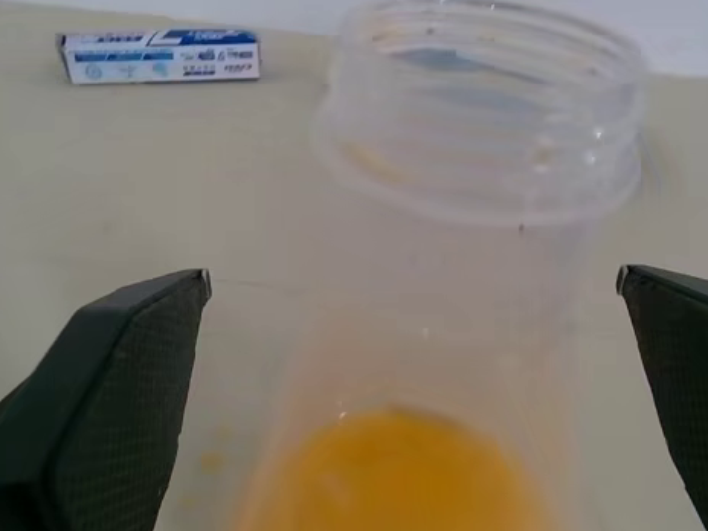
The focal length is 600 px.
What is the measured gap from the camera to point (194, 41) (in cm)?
49.2

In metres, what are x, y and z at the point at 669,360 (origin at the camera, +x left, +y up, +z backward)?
(-0.046, -0.014, -0.085)

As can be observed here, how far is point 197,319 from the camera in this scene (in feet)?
0.34

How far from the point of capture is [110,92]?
18.98 inches

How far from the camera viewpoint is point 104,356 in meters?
0.07

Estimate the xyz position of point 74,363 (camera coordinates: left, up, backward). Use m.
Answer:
(0.030, -0.011, -0.067)

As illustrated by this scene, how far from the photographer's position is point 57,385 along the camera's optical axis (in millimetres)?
64

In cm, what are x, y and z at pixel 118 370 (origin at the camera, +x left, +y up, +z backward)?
(2.6, -1.2, -6.8)

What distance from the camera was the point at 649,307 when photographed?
0.09 metres

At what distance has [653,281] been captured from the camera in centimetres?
9.0

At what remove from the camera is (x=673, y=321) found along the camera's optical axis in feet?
0.27

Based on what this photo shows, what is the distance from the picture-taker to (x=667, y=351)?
85mm
